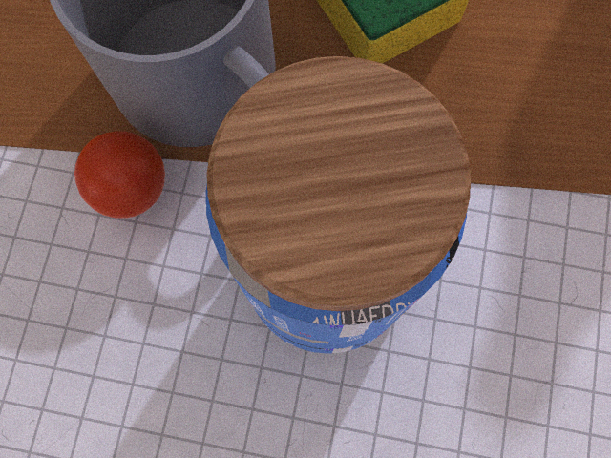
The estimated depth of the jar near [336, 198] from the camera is 18 centimeters.
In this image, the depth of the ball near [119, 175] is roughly 29 centimeters.
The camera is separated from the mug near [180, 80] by 27 centimeters.
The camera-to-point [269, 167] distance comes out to 18 centimeters.
